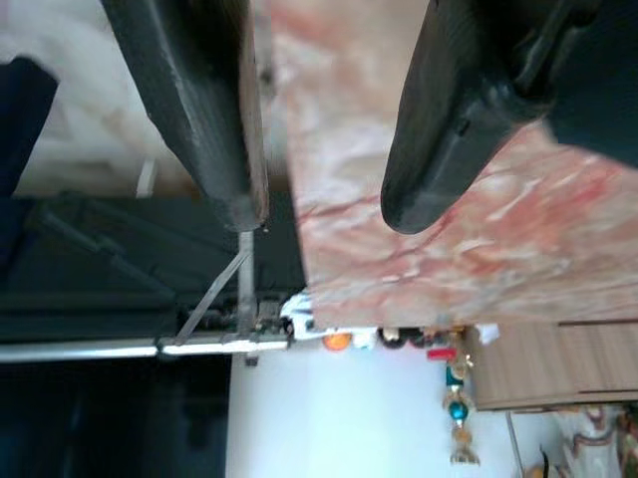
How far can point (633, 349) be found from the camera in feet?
3.05

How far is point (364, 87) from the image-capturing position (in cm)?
20.8

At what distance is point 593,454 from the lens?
1.16 m

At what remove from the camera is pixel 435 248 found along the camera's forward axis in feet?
1.33

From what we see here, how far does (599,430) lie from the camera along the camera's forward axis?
1141 mm

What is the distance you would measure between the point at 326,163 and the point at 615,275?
46.0cm

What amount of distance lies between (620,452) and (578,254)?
1.08 metres

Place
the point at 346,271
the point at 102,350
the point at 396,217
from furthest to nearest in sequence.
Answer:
1. the point at 102,350
2. the point at 346,271
3. the point at 396,217

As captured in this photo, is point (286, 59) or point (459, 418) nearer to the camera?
point (286, 59)

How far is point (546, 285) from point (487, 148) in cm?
54.4

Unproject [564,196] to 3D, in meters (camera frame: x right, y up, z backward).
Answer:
(0.198, 0.042, -0.315)

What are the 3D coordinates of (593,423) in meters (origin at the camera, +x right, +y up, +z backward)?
(0.809, -0.516, -1.152)

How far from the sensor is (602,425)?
1.14 m

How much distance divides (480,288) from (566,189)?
244 mm

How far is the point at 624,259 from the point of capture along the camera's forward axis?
0.45 meters

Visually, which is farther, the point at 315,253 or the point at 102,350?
the point at 102,350

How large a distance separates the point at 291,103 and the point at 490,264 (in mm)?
329

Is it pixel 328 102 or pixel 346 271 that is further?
pixel 346 271

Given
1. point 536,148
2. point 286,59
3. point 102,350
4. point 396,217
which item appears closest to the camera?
point 396,217

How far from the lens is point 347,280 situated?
0.48 metres

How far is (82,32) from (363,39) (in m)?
1.08

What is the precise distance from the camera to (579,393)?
936 millimetres

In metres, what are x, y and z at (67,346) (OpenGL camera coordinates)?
(-0.531, -0.206, -0.827)
